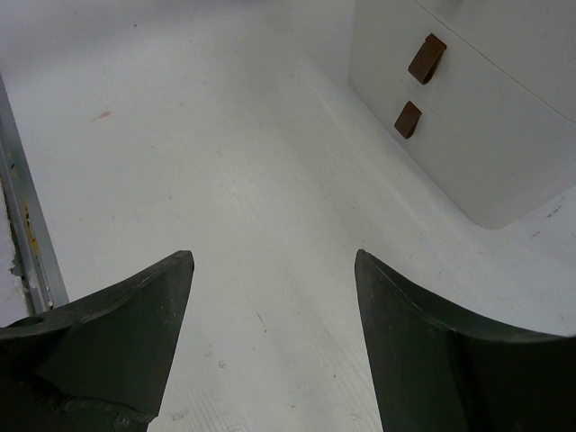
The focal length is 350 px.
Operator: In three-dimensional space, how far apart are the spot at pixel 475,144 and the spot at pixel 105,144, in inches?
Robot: Around 16.3in, point to point.
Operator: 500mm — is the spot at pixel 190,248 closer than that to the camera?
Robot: yes
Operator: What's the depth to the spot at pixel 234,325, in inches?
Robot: Close to 12.9in.
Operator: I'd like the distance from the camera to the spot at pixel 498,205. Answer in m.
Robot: Roughly 0.319m.
